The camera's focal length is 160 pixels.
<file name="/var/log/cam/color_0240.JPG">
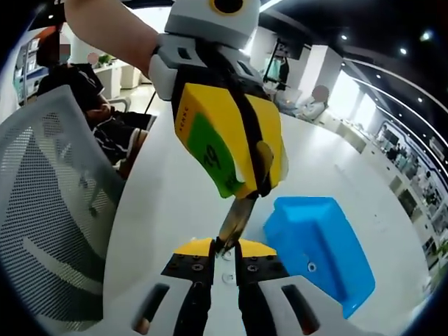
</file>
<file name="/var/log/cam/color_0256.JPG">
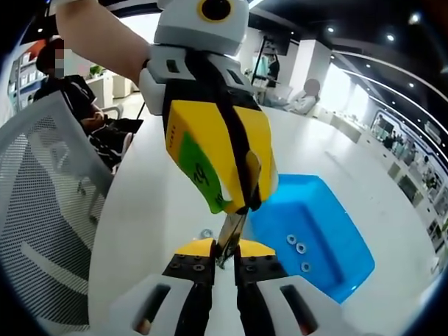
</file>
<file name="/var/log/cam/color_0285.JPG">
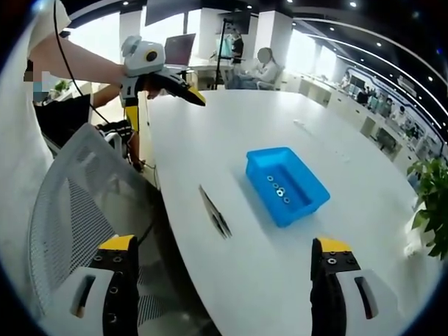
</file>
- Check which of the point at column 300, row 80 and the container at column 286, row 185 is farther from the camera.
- The point at column 300, row 80.
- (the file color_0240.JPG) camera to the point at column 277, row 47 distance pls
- Around 1389 mm.
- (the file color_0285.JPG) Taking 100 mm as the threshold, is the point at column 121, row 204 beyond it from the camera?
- Yes.
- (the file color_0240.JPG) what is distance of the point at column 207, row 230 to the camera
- Around 172 mm.
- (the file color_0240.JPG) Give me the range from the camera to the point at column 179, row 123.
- Around 66 mm.
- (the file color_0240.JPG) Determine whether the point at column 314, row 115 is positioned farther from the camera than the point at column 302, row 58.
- No.
